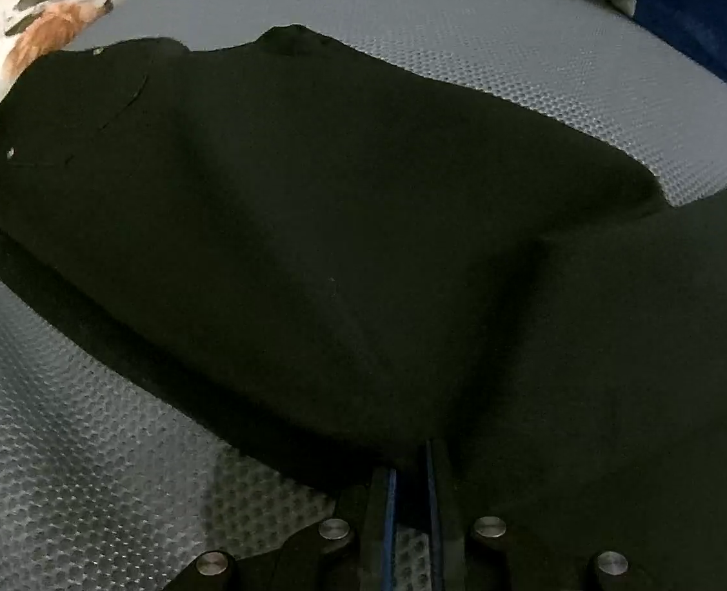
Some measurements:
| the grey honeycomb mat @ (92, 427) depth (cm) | 13.4 |
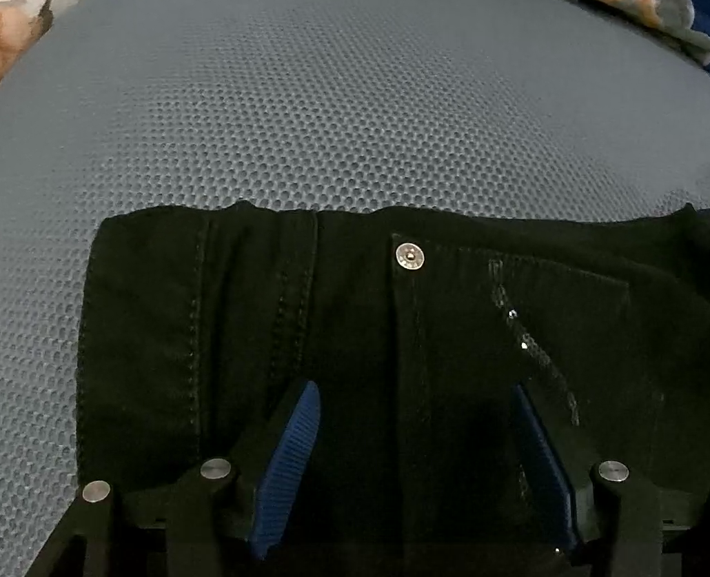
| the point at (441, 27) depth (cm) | 26.4 |
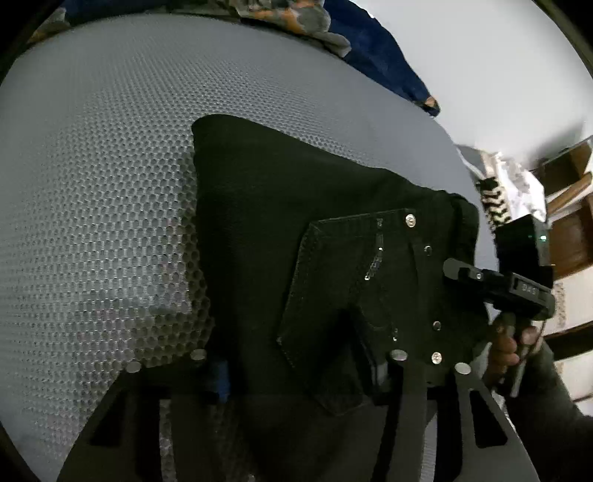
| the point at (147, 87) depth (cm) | 12.7 |
